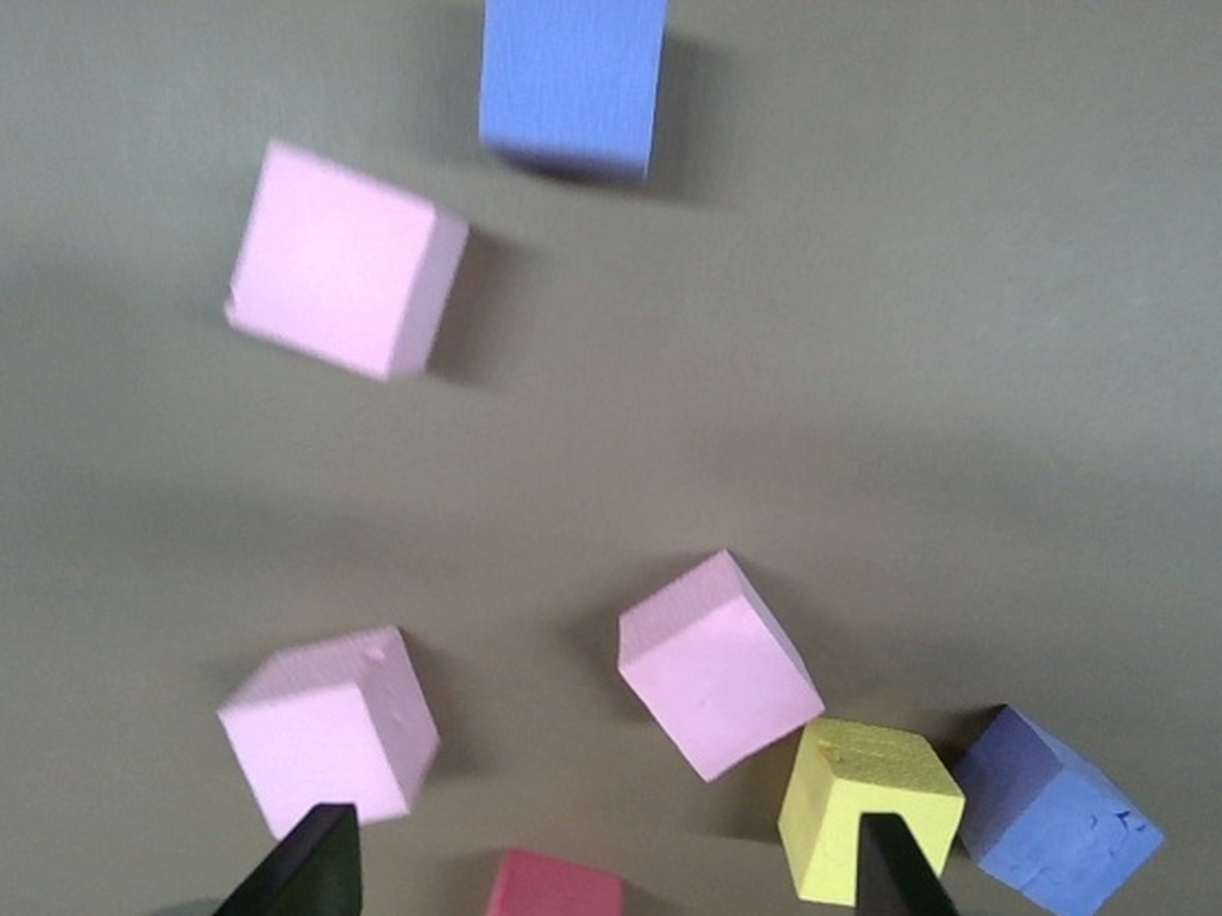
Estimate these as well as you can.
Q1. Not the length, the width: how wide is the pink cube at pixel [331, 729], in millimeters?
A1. 83

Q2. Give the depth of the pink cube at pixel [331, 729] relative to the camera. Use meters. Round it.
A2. 0.34

